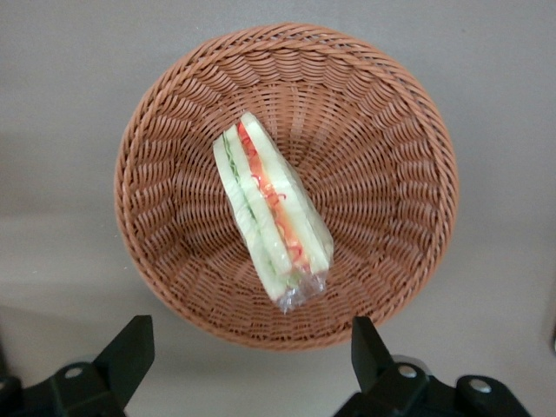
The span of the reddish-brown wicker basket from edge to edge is 285 millimetres.
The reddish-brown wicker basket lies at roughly 306 millimetres from the camera.
